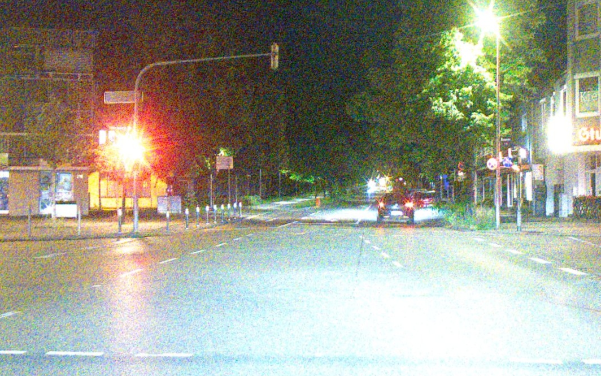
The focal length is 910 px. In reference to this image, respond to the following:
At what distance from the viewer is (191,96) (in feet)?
189

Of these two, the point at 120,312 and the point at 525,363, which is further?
the point at 120,312

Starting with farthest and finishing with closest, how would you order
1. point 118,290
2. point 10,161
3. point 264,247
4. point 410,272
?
1. point 10,161
2. point 264,247
3. point 410,272
4. point 118,290

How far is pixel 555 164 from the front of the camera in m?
50.6

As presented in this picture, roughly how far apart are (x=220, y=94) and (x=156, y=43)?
6108mm

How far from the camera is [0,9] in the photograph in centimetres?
5802

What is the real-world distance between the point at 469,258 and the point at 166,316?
1181 centimetres

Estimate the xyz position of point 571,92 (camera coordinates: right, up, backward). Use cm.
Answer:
(1208, 407, -3995)

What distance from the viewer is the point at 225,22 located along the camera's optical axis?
226 feet

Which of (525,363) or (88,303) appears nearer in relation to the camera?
(525,363)

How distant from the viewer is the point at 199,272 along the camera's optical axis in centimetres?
1673

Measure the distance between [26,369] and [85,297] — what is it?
5.16m

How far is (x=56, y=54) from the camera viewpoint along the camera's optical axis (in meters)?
53.2

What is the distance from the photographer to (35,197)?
53.6 m

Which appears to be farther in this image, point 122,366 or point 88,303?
point 88,303

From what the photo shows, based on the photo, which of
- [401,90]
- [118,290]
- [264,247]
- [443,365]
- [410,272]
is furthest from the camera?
[401,90]

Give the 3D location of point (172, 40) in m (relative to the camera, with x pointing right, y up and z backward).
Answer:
(-8.13, 8.92, -58.86)

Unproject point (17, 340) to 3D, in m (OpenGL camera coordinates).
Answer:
(-2.85, -1.47, -9.48)

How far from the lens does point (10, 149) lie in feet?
172

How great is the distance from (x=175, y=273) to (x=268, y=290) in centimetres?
307

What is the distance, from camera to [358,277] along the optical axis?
1600 cm

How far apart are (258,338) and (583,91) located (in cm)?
3342

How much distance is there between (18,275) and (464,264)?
8.99 m
